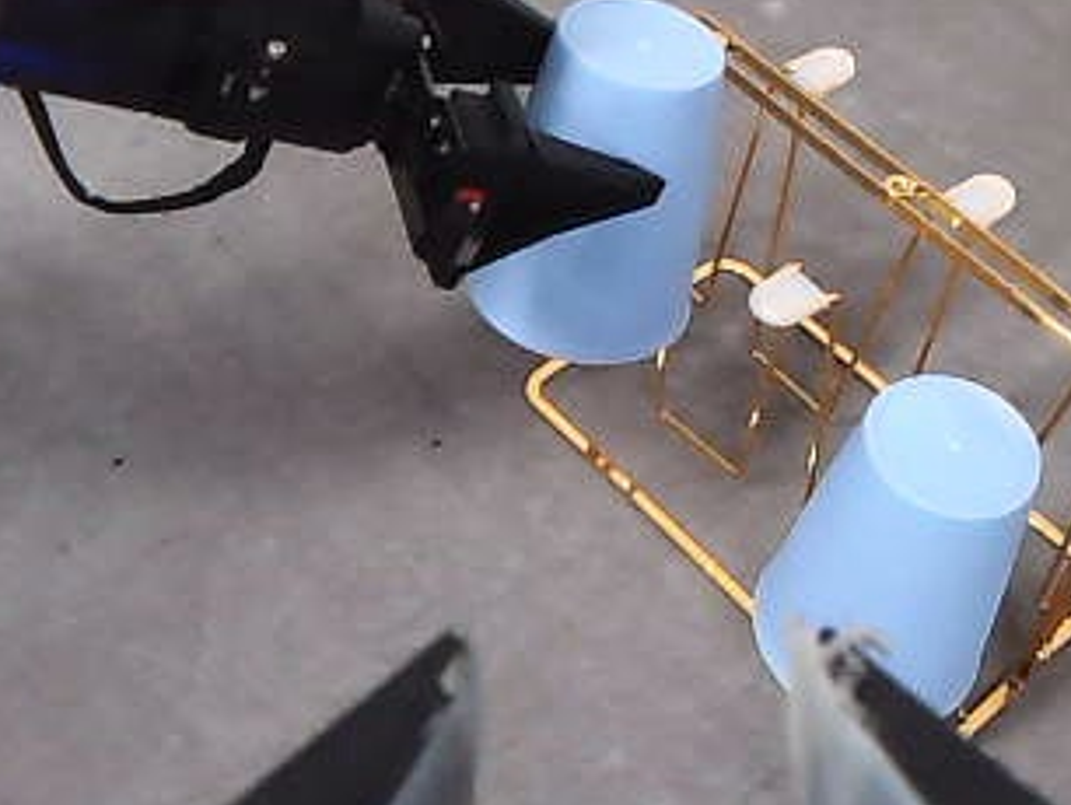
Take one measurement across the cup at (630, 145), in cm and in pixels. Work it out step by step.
Physical span ~ 12.8 cm
Edges: (558, 355), (678, 8)
Span in pixels = sqrt((678 - 558)**2 + (355 - 8)**2) = 367 px
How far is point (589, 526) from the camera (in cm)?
61.9
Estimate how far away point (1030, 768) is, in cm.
57.8
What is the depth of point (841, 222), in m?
0.746
